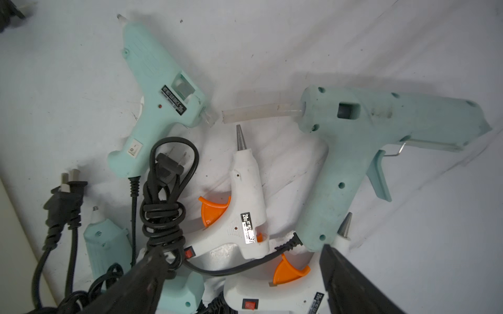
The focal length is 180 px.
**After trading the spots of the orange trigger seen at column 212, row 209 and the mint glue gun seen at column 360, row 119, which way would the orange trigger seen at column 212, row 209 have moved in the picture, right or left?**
Right

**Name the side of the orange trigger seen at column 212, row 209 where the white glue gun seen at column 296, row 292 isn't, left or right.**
Left

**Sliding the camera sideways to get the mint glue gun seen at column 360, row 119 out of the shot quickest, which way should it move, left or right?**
Left

